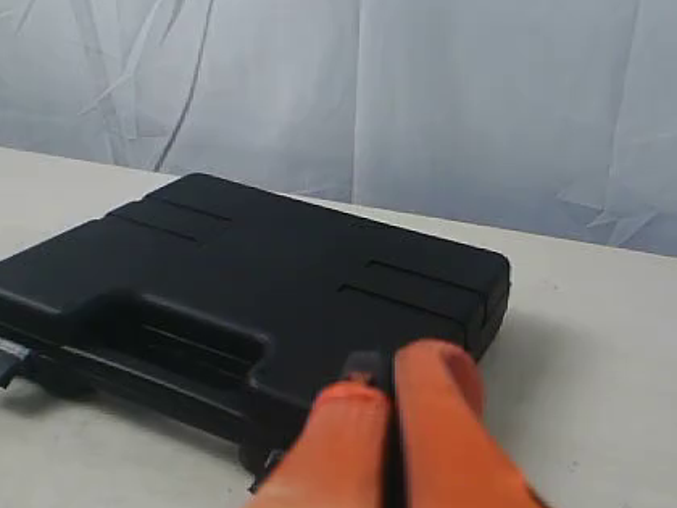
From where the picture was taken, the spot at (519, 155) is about 29 inches away.
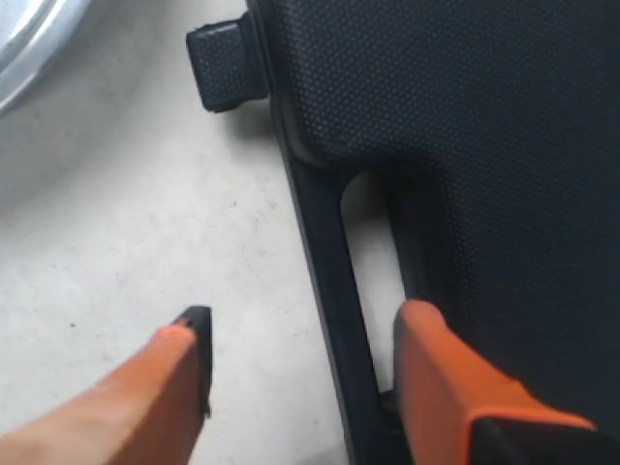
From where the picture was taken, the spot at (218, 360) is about 8 inches away.
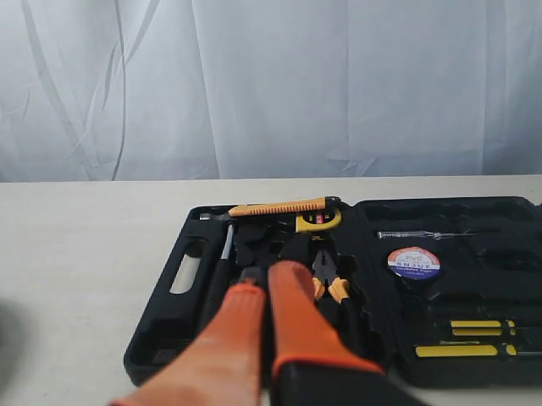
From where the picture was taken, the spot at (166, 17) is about 27 inches away.
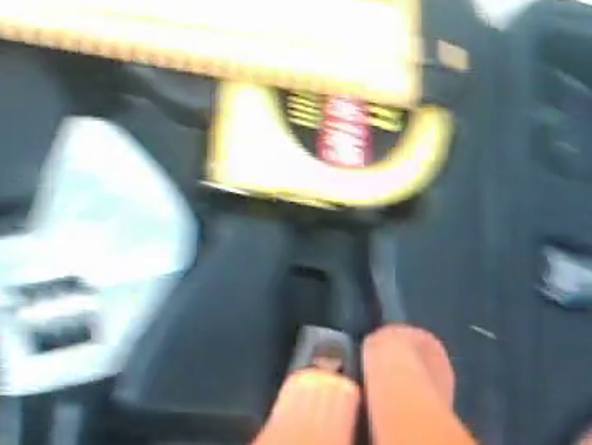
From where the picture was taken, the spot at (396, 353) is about 4 inches away.
